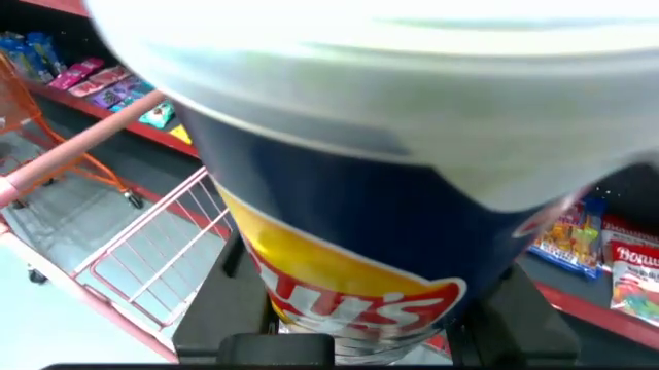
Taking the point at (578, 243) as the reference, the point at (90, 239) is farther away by 74cm.
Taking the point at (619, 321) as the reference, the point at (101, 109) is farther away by 57cm.
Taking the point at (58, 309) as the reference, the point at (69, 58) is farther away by 23cm.
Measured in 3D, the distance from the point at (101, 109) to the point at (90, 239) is 63cm.
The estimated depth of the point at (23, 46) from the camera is 138cm.
